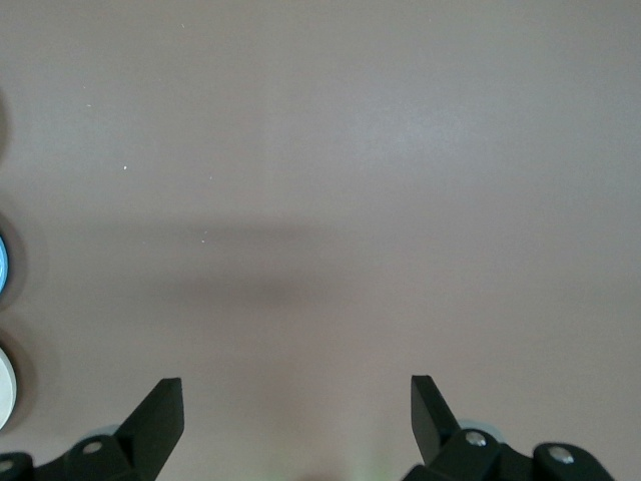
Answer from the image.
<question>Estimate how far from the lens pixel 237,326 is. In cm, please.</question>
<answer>The depth is 62.0 centimetres.</answer>
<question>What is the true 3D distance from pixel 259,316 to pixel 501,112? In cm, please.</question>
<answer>Just about 46.7 centimetres.</answer>
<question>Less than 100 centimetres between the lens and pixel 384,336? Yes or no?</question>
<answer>Yes</answer>
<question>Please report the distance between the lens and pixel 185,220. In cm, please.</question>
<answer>Roughly 59.3 centimetres.</answer>
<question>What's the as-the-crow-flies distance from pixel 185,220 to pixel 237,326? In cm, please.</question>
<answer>~18.5 centimetres</answer>
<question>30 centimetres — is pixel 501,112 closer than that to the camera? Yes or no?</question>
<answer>No</answer>
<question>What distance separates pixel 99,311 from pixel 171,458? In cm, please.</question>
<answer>Roughly 28.6 centimetres in a straight line.</answer>
